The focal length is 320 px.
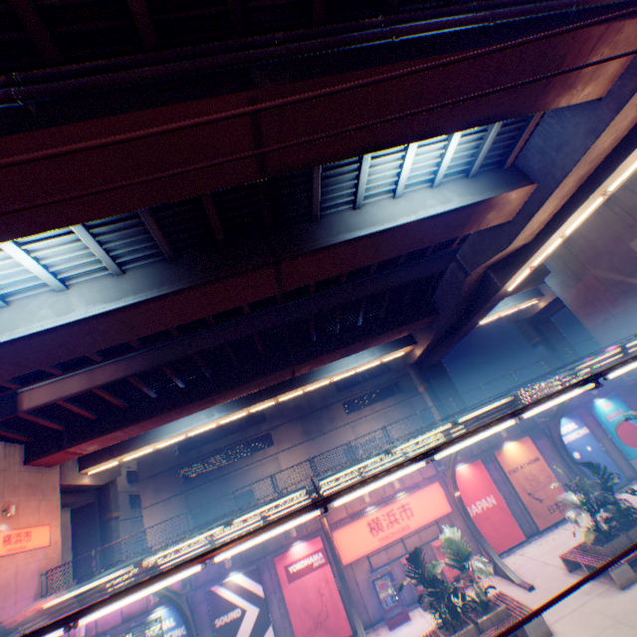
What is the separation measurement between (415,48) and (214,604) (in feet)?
76.5

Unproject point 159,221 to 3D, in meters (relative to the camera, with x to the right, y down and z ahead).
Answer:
(-4.91, -3.00, 9.86)

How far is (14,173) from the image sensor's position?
6.04 m

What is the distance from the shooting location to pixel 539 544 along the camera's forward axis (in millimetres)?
16531

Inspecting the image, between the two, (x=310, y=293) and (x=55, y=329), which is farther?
(x=310, y=293)

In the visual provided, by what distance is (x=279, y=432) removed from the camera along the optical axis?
39438mm

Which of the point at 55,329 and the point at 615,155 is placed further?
the point at 615,155

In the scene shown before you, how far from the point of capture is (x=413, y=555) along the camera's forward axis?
12320 mm

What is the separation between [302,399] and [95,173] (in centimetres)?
3742

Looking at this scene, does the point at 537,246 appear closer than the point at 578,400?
Yes

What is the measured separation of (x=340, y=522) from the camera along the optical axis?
17656mm

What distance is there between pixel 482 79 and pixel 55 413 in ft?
79.4

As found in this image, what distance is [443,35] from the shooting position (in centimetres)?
766

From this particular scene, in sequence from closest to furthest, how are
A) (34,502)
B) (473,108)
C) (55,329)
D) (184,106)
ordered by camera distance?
(184,106) < (473,108) < (55,329) < (34,502)

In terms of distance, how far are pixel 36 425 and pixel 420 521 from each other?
22.1m

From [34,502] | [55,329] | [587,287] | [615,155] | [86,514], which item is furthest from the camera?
[86,514]

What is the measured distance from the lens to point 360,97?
7324 millimetres

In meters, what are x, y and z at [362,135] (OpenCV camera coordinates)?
(1.14, -4.71, 8.21)

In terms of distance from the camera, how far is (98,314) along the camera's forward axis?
33.0 feet

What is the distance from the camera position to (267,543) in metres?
17.1

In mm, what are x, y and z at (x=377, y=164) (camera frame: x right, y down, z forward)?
(2105, -5466, 11320)

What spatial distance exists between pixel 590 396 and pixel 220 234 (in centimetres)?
2524

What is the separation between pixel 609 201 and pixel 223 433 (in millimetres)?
42426
